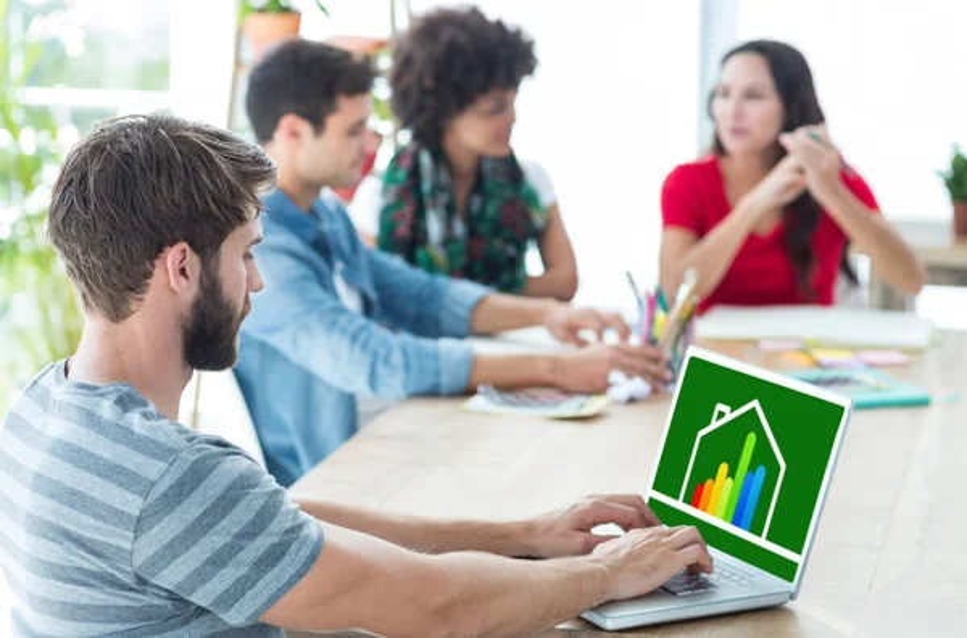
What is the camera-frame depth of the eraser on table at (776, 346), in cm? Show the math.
Edge pixels: (756, 345), (803, 345)
Real size across the view ≈ 8.9 cm
Apparent size = 803 - 756 = 47 px
Focal length ≈ 1340 px
Depth = focal length · real size / apparent size = 1340 · 8.9 / 47 = 253.7 cm
